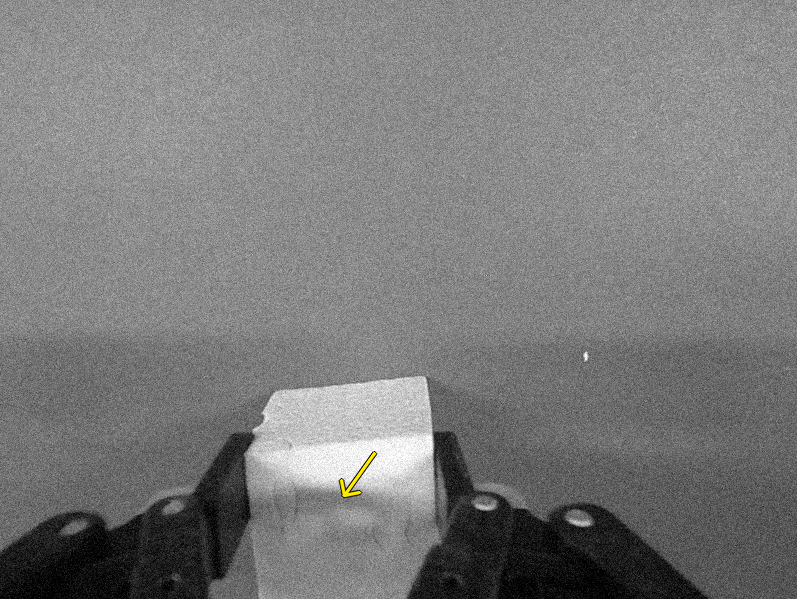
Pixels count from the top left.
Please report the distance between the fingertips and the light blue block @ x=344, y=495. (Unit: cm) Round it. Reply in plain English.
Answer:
About 2 cm.
